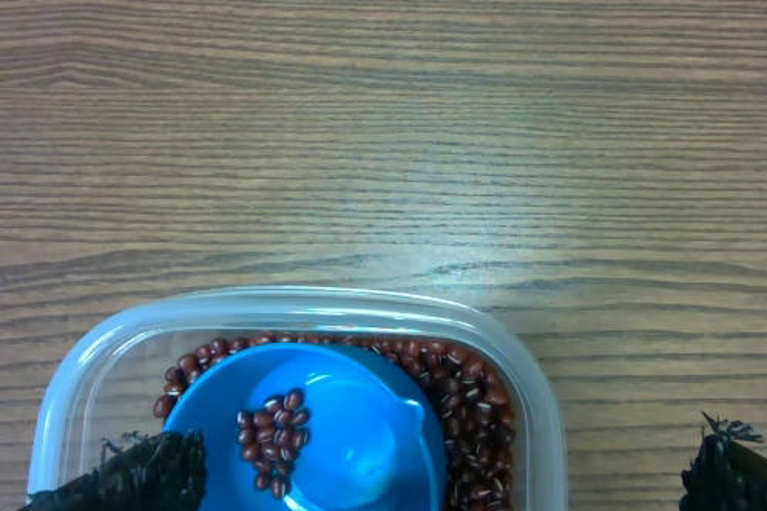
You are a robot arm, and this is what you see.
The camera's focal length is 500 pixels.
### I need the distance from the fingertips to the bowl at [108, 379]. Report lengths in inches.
about 5.0 inches

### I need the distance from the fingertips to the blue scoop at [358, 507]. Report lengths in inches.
about 4.0 inches

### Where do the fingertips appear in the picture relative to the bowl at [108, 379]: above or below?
below

